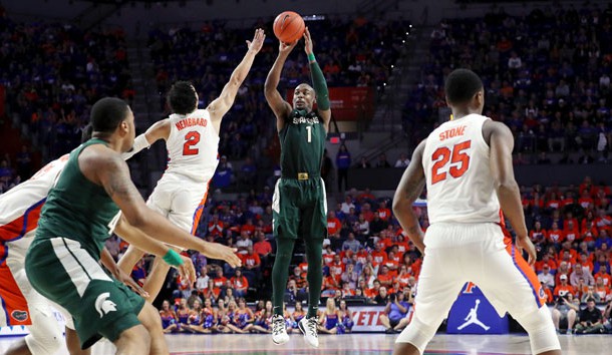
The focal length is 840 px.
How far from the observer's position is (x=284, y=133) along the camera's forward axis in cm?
970

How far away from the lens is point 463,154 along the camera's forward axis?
19.8 ft

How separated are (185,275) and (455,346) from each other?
335 inches

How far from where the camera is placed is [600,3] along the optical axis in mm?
29938

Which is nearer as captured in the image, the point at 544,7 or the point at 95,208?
the point at 95,208

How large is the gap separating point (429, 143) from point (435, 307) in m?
1.22

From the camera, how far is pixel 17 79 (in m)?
28.2

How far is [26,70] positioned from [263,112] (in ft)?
28.0

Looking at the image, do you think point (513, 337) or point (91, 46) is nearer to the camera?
point (513, 337)

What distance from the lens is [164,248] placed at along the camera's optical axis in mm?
6066

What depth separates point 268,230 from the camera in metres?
22.1

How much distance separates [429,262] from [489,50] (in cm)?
2352

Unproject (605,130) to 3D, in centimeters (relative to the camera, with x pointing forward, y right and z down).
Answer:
(2291, 815, -127)

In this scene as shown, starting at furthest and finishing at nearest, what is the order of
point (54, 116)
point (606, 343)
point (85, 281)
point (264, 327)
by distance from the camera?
point (54, 116) → point (264, 327) → point (606, 343) → point (85, 281)

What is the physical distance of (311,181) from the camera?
31.4ft

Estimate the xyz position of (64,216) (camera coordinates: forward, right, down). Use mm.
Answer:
(5609, -1608, 257)

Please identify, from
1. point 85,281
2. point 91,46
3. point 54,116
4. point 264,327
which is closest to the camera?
point 85,281

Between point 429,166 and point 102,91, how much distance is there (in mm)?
24362

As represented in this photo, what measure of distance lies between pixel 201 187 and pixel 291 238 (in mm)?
1154

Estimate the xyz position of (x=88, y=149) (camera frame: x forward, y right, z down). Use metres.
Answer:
(5.57, -1.44, -0.18)

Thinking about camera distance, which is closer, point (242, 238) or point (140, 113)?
point (242, 238)

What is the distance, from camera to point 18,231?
696cm

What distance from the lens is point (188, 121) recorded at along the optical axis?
927 centimetres
